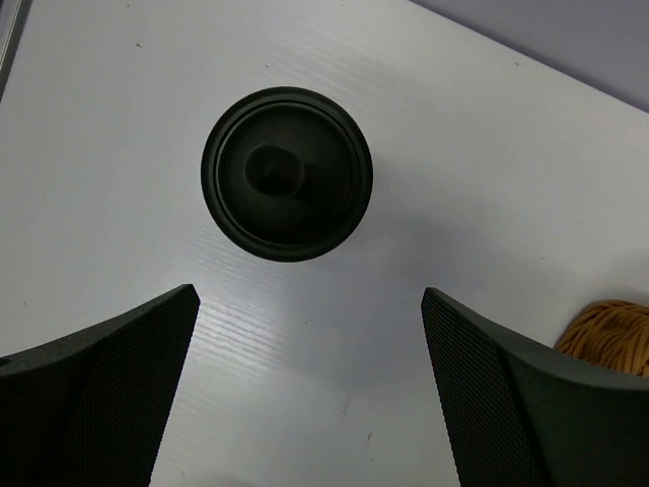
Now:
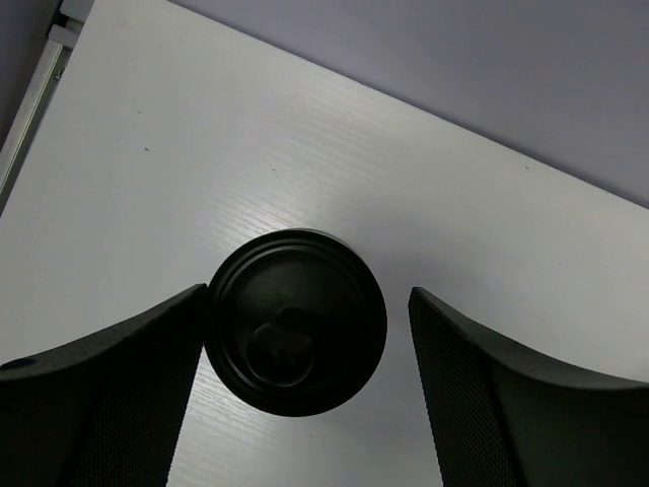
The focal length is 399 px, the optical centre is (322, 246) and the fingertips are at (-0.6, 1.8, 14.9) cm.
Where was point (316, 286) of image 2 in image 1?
[307, 139]
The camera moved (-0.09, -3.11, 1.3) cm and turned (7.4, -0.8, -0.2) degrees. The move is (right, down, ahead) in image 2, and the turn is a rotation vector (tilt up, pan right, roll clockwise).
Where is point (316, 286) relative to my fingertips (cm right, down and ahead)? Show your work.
Match in image 1: (307, 139)
Lens distortion: small
With the camera's turn undone = (307, 139) rotated by (-7.4, 0.8, 0.2) degrees = (313, 193)
Disparity in y = 193 - 286 = -93 px
Pixels from centre = 193 - 246 = -53 px
Depth = (focal length * move down - pixels from centre * move ahead) / disparity = (399 * (-3.11) - (-53) * 1.3) / (-93) = (-1240.89 - (-68.9)) / (-93) = -1171.99 / (-93) = 12.6 cm
Right of the camera = (x - centre x) * depth / focal length = (316 - 322) * 12.6 / 399 = -0.2 cm
Down from the camera = (y - centre y) * depth / focal length = (286 - 246) * 12.6 / 399 = 1.3 cm
From the fingertips = (right, down, depth) - fingertips = (-0.2, 1.3, 12.6) - (-0.6, 1.8, 14.9) = (0.4, -0.5, -2.3) cm
Between the fingers? no
